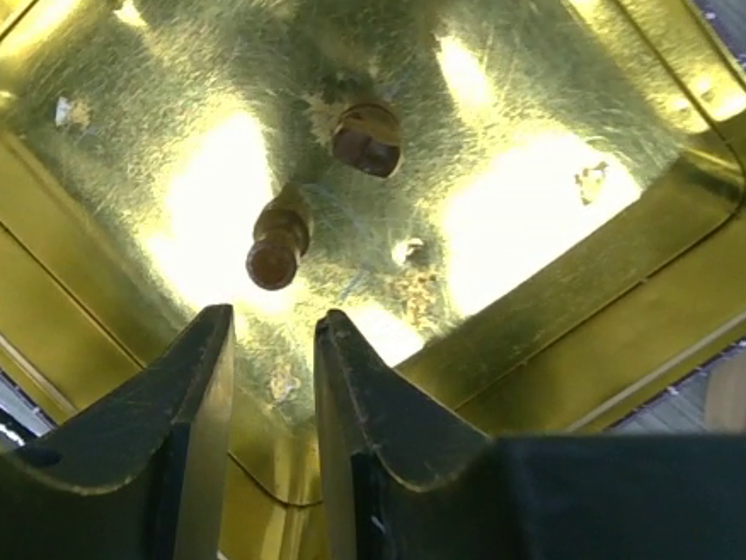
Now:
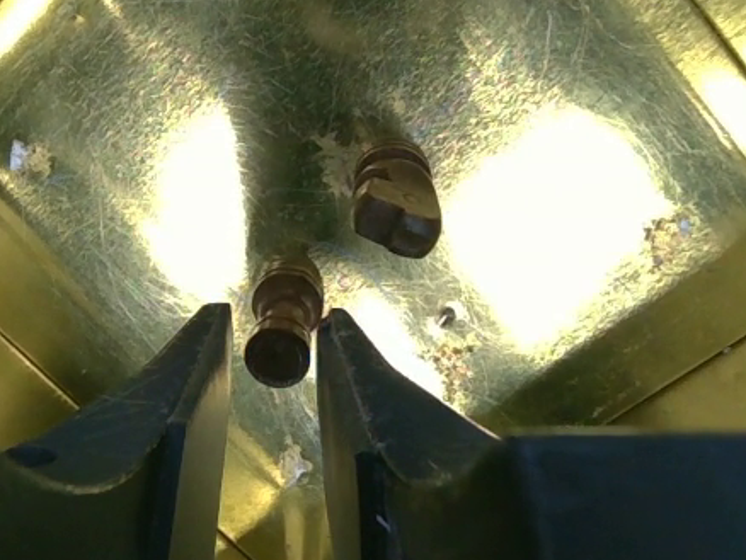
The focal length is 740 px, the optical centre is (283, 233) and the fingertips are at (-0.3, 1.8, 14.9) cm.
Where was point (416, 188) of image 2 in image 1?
[382, 125]
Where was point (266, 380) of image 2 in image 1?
[261, 284]
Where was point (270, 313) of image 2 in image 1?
[266, 237]
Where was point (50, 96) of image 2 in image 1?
[91, 60]
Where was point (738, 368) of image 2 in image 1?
[656, 295]
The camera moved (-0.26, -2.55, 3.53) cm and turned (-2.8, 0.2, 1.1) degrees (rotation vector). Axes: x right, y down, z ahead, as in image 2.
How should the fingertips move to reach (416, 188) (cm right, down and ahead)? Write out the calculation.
Match in image 1: (382, 125)
Lens distortion: small
With the camera's turn undone = (382, 125) rotated by (2.8, -0.2, -1.1) degrees = (378, 86)
Shift in y = 86 − 188 = -102 px
Pixels from centre = 86 − 233 = -147 px
Depth = (focal length × move down − pixels from centre × move ahead) / shift = (740 × (-2.55) − (-147) × 3.53) / (-102) = (-1887 − (-518.91)) / (-102) = -1368.09 / (-102) = 13.4 cm
Right of the camera = (x − centre x) × depth / focal length = (416 − 283) × 13.4 / 740 = 2.4 cm
Down from the camera = (y − centre y) × depth / focal length = (188 − 233) × 13.4 / 740 = -0.8 cm
From the fingertips = (right, down, depth) − fingertips = (2.4, -0.8, 13.4) − (-0.3, 1.8, 14.9) = (2.7, -2.6, -1.5) cm
Would the fingertips close on that exact spot? no
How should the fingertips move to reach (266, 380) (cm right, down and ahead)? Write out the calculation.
Match in image 1: (261, 284)
Lens distortion: small
With the camera's turn undone = (261, 284) rotated by (2.8, -0.2, -1.1) degrees = (259, 248)
Shift in y = 248 − 380 = -132 px
Pixels from centre = 248 − 233 = 15 px
Depth = (focal length × move down − pixels from centre × move ahead) / shift = (740 × (-2.55) − 15 × 3.53) / (-132) = (-1887 − 52.95) / (-132) = -1939.95 / (-132) = 14.7 cm
Right of the camera = (x − centre x) × depth / focal length = (266 − 283) × 14.7 / 740 = -0.3 cm
Down from the camera = (y − centre y) × depth / focal length = (380 − 233) × 14.7 / 740 = 2.9 cm
From the fingertips = (right, down, depth) − fingertips = (-0.3, 2.9, 14.7) − (-0.3, 1.8, 14.9) = (0.0, 1.1, -0.2) cm
Would the fingertips close on that exact spot? yes
